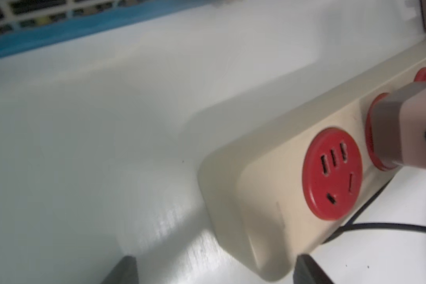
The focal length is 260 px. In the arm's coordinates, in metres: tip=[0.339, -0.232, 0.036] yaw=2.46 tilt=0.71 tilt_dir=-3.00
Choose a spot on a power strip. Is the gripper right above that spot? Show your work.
Power strip: at (250, 192)
Where the gripper would land: (192, 244)
Gap right in the picture ≈ 0.009 m
Gap up in the picture ≈ 0.025 m
Picture right, in the arm's axes = (cos(yaw), sin(yaw)) = (cos(2.46), sin(2.46)) = (-0.777, 0.630)
Picture up, in the arm's axes = (-sin(yaw), cos(yaw)) = (-0.630, -0.777)
Move = gap right · picture right + gap up · picture up = 0.009 · (-0.777, 0.630) + 0.025 · (-0.630, -0.777) = (-0.023, -0.014) m
Goal = tip + move = (0.339, -0.232) + (-0.023, -0.014) = (0.316, -0.246) m
Distance to move = √((-0.023)² + (-0.014)²) = 0.027 m
Lined up (within 0.02 m)? 0.027 ≥ 0.02, so no
